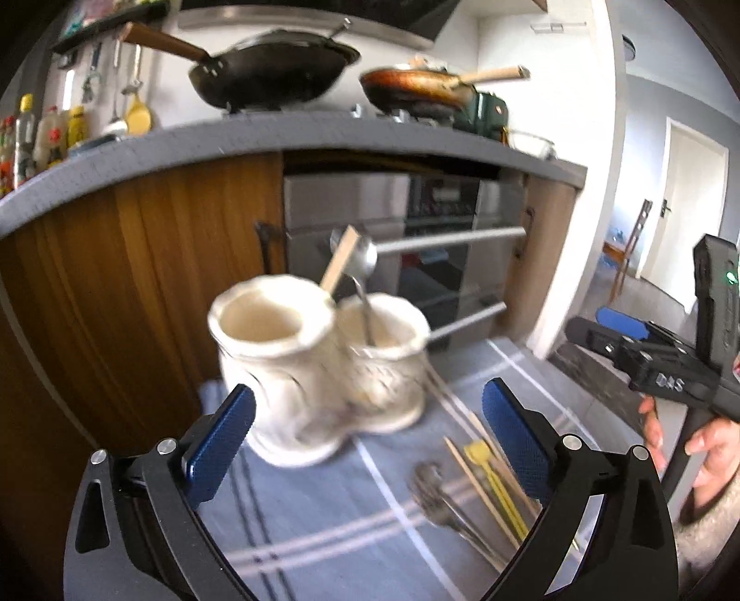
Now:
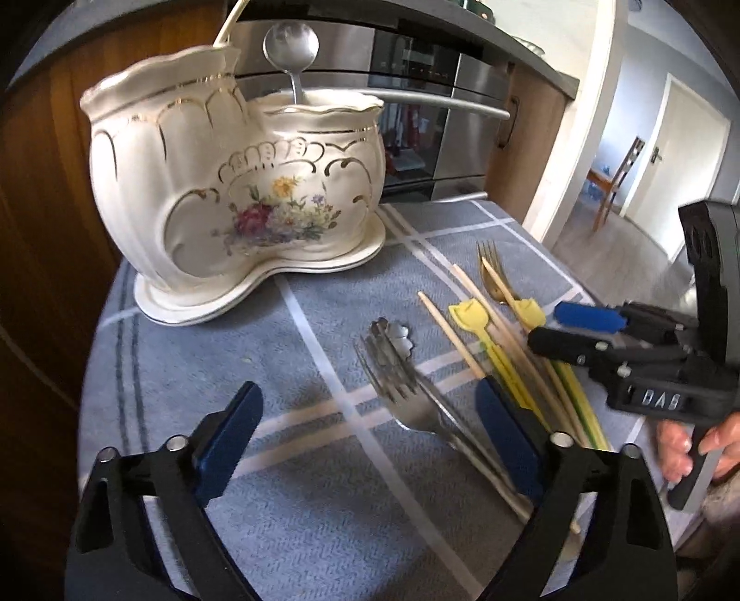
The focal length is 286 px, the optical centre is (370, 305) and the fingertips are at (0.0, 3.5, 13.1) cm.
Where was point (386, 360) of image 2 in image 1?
[423, 488]
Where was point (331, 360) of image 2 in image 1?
[390, 487]
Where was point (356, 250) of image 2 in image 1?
[404, 415]
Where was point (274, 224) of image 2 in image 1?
[355, 411]
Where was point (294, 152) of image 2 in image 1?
[371, 374]
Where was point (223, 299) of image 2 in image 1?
[319, 451]
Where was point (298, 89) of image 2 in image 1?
[363, 298]
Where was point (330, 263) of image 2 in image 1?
[388, 426]
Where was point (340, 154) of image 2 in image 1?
[400, 375]
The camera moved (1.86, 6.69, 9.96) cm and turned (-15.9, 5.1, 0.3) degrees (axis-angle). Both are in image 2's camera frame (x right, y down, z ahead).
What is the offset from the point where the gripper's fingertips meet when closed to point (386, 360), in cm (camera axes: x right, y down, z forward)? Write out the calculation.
Match in image 1: (423, 488)
Lens distortion: too large to triangulate
Estimated depth ≈ 16.1 cm
Right of the camera = (x − centre x) × depth ÷ focal length = (386 − 370) × 16.1 ÷ 286 = 0.9 cm
Down from the camera = (y − centre y) × depth ÷ focal length = (360 − 305) × 16.1 ÷ 286 = 3.1 cm
Offset = (right, down, depth) − fingertips = (0.9, 3.1, 16.1) − (0.0, 3.5, 13.1) = (0.9, -0.4, 3.0) cm
Would the fingertips close on that exact spot? no
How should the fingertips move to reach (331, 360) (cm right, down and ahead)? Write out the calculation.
Match in image 1: (390, 487)
Lens distortion: too large to triangulate
Estimated depth ≈ 15.8 cm
Right of the camera = (x − centre x) × depth ÷ focal length = (331 − 370) × 15.8 ÷ 286 = -2.2 cm
Down from the camera = (y − centre y) × depth ÷ focal length = (360 − 305) × 15.8 ÷ 286 = 3.0 cm
Offset = (right, down, depth) − fingertips = (-2.2, 3.0, 15.8) − (0.0, 3.5, 13.1) = (-2.2, -0.5, 2.7) cm
Would the fingertips close on that exact spot? no
